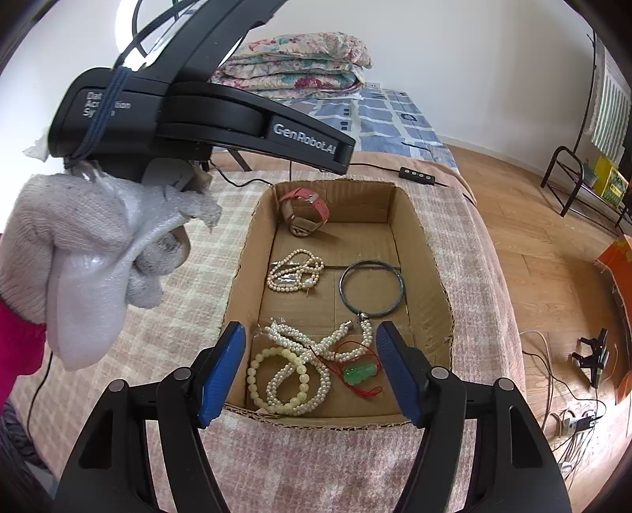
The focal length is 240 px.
Looking at the pink-strapped watch, how wide is it? -> 5.7 cm.
Compare the depth of the pink-strapped watch and the green pendant. Which is farther? -> The pink-strapped watch.
